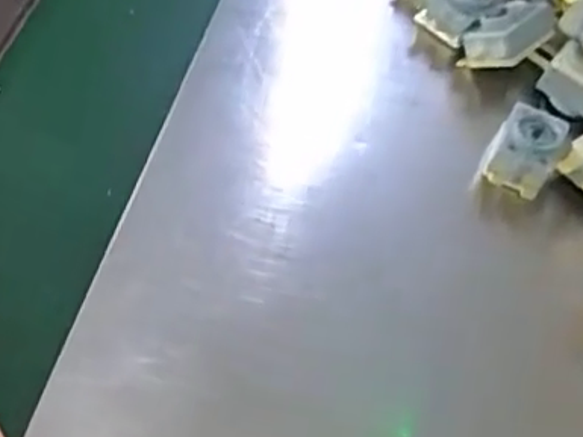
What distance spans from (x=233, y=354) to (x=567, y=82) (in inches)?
8.80

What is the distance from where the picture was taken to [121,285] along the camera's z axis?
36.3 cm

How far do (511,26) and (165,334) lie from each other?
0.237m

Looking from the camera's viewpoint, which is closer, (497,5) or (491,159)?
(491,159)

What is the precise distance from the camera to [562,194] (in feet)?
1.431

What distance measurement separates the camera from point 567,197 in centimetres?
43.7

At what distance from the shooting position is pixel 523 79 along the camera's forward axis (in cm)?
47.5

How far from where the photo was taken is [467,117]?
0.454 meters

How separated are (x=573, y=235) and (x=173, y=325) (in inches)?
7.85

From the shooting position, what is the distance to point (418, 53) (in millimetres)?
483

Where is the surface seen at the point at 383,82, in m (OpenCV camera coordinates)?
(0.044, -0.067, 0.457)

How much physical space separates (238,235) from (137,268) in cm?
5.2

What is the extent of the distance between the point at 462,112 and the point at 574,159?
60 millimetres

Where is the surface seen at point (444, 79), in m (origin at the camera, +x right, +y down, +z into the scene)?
(0.075, -0.069, 0.468)

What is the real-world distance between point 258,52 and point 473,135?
0.114 meters

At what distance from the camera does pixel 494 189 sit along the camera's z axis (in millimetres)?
426

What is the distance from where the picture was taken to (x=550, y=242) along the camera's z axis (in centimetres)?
42.9

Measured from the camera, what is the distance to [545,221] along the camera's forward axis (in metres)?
0.432

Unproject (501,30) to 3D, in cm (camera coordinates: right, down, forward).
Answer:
(10.0, -9.0, 45.8)
